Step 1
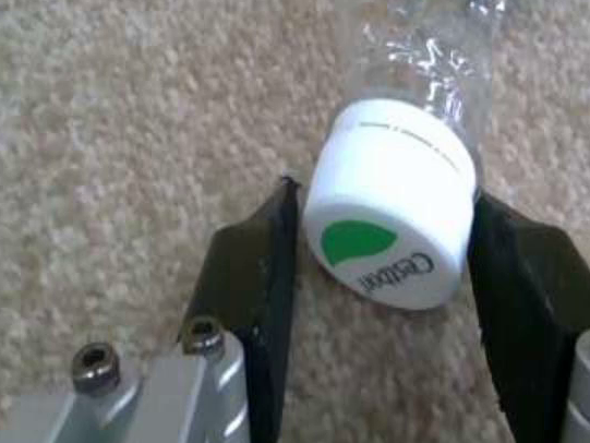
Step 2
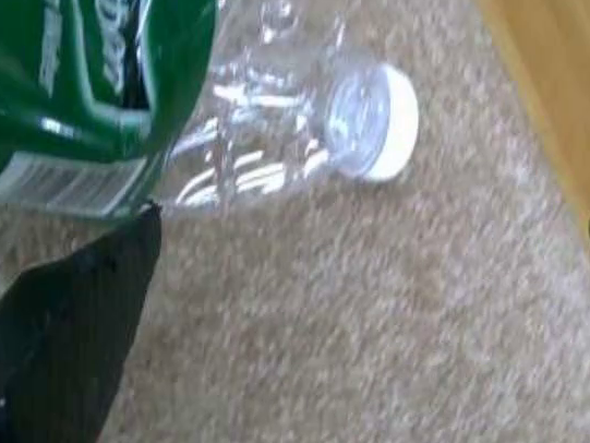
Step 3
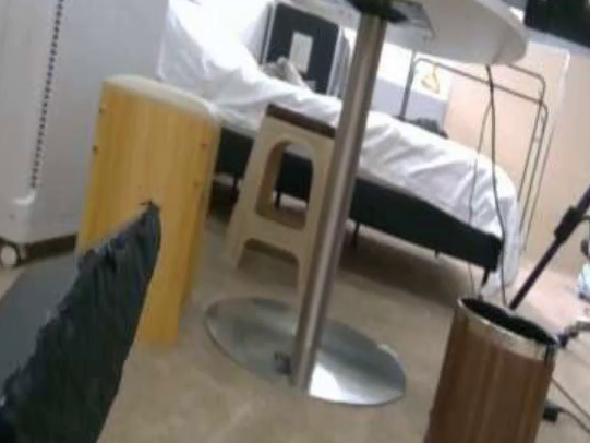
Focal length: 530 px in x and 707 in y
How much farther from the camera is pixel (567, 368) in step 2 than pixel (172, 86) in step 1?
9.8 centimeters.
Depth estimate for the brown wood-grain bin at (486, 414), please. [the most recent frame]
88.2 centimeters.
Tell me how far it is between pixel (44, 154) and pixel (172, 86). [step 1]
3.3 centimeters.
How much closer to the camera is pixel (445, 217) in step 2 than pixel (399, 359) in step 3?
120.1 centimeters.
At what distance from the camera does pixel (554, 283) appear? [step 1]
8.5 centimeters.
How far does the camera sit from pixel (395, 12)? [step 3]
122.2 centimeters.
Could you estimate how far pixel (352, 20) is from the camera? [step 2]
21.8 centimeters.
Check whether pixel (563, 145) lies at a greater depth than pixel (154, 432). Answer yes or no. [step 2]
Yes.
